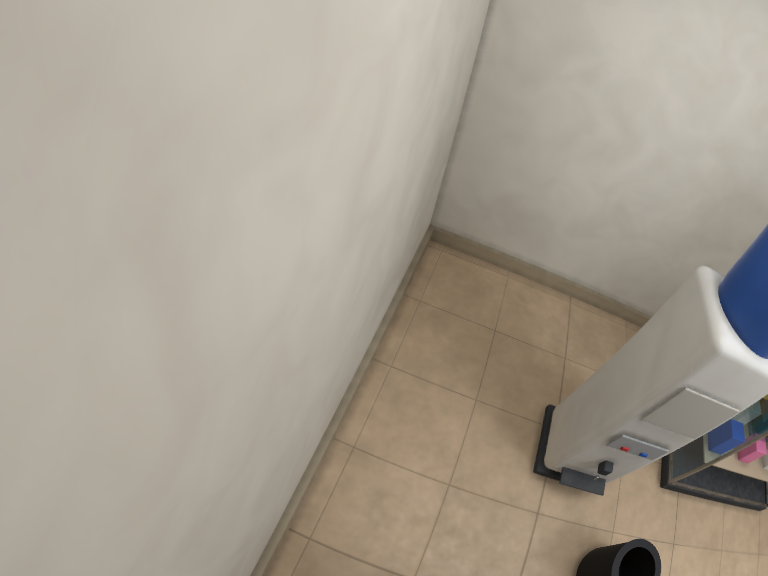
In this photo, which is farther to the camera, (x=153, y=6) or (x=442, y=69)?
(x=442, y=69)

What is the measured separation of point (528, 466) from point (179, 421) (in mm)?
2052

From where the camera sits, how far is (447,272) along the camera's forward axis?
287.6cm

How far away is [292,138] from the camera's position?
1.771 ft

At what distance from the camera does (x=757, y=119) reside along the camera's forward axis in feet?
4.610

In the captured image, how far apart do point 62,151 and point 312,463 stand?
6.072ft

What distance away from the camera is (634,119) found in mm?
1828

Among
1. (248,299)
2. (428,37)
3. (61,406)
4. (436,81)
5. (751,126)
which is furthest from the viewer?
(751,126)

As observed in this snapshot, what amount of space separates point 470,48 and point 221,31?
1800 mm

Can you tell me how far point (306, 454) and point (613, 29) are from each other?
2.635 m

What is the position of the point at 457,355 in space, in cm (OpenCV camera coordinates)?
(46.3, 42.5, 243.5)

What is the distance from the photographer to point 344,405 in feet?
6.587

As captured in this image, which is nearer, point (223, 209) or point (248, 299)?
point (223, 209)

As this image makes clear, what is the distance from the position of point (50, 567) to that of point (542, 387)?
8.353ft

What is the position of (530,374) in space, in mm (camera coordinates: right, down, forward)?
(953, 562, 2406)

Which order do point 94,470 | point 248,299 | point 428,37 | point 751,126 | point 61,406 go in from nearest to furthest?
1. point 61,406
2. point 94,470
3. point 248,299
4. point 428,37
5. point 751,126

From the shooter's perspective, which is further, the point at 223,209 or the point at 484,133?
the point at 484,133

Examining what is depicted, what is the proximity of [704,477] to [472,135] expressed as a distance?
9.481ft

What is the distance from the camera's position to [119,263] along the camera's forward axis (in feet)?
1.020

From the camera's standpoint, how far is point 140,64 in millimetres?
239

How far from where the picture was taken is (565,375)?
242.9 cm

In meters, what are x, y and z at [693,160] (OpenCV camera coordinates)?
(1.885, -0.776, 1.798)

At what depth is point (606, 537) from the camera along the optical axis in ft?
5.678
